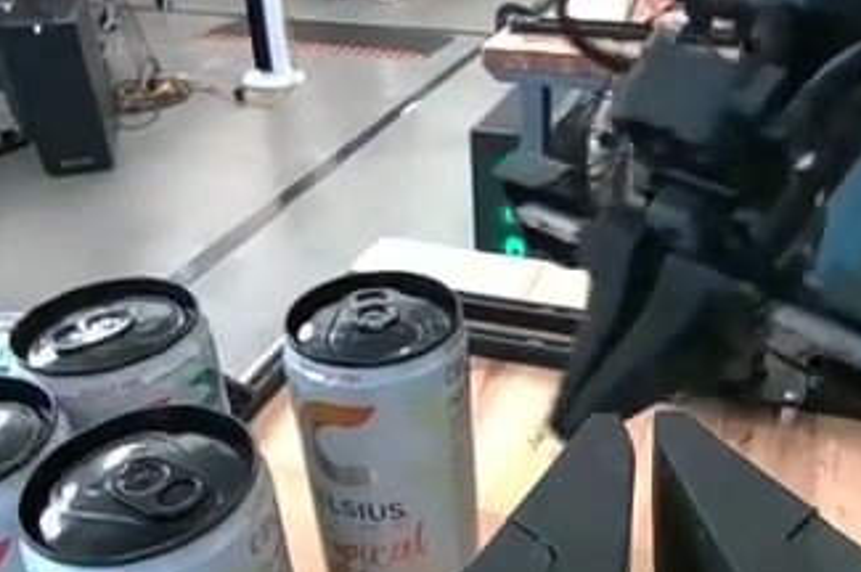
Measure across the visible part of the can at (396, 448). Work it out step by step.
Physical size ~ 5.1 cm
Edge pixels: (305, 454), (469, 444)
Size in the image = sqrt((469 - 305)**2 + (454 - 444)**2) = 164 px
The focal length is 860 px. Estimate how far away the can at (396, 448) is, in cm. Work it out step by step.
Distance from the camera = focal length * physical size / size in the image = 860 * 5.1 / 164 = 26.7 cm
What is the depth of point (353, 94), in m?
4.052
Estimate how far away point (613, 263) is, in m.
0.323
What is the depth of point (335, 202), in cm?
307.0
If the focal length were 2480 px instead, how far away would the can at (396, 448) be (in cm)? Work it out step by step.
Distance from the camera = focal length * physical size / size in the image = 2480 * 5.1 / 164 = 77.1 cm
